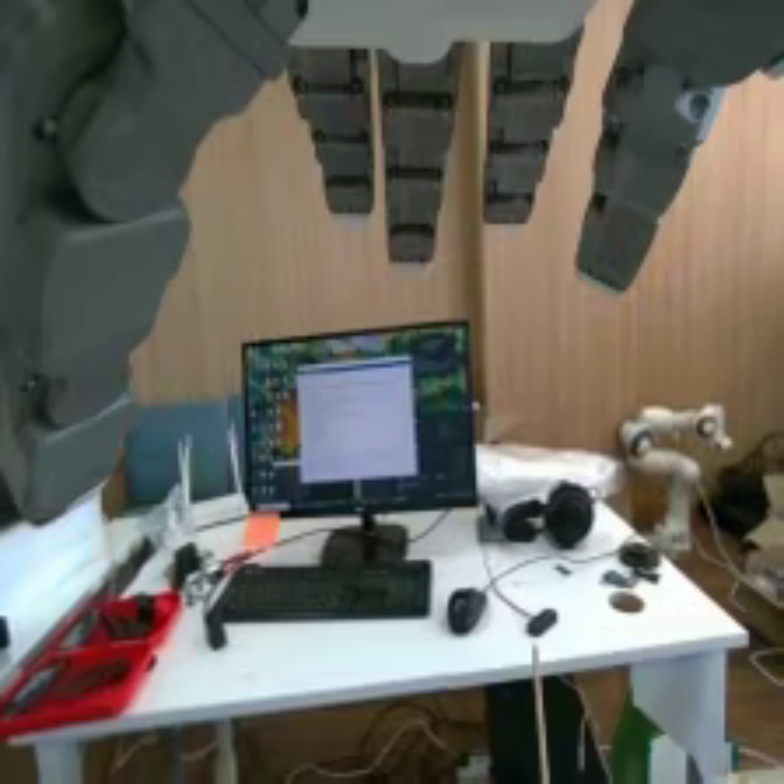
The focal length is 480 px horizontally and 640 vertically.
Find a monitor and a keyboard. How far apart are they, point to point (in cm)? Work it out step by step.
Monitor: at (379, 421), depth ≈ 112.0 cm
Keyboard: at (379, 593), depth ≈ 96.4 cm
Gap in the image plane ≈ 25.2 cm
Depth gap = 112.0 - 96.4 = 15.6 cm
Distance = sqrt(gap in the image plane^2 + depth gap^2) = sqrt(25.2^2 + 15.6^2) = 29.6 cm
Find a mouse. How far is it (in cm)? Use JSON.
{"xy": [467, 607], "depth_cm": 86.9}
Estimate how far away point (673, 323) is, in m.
2.85
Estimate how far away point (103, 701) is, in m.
0.75
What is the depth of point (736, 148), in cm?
277.3
